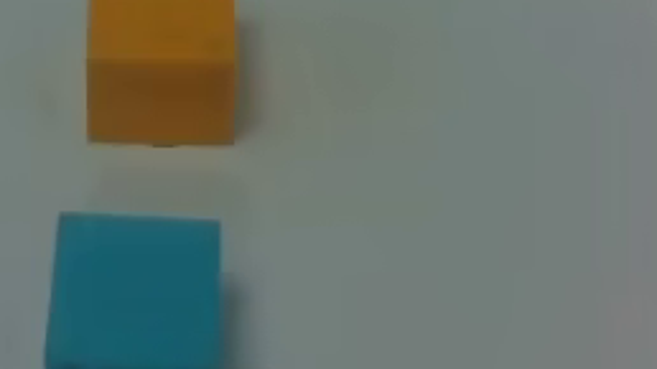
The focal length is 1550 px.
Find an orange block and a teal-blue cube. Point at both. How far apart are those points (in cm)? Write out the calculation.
Orange block: pixel (159, 3), depth ≈ 42.5 cm
Teal-blue cube: pixel (138, 311), depth ≈ 36.9 cm
Offset across the image ≈ 7.6 cm
Depth offset = 42.5 - 36.9 = 5.6 cm
Total distance = √(offset across the image² + depth offset²) = √(7.6² + 5.6²) = 9.4 cm
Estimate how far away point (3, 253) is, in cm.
42.0
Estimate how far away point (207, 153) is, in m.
0.441
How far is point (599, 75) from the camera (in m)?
0.458
